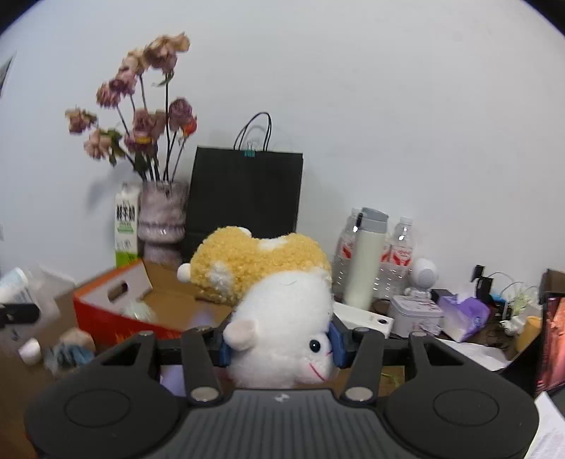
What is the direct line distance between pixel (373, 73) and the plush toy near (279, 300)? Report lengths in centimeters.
69.9cm
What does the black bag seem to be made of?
Stiff paper or card
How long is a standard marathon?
A standard marathon is about 42.2 kilometres long.
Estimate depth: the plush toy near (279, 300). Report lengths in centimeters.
11.7cm
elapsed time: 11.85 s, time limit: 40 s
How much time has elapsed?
11.85 seconds have elapsed.
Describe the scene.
A cluttered table stands against a plain pale wall, with a vase of dusty pink flowers, a black bag, an open box and several bottles on it. In front, a yellow and white plush toy is held between two dark gripper fingers. Part of a screen and some cables can be seen on the right.
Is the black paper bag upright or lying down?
The black bag is standing upright.
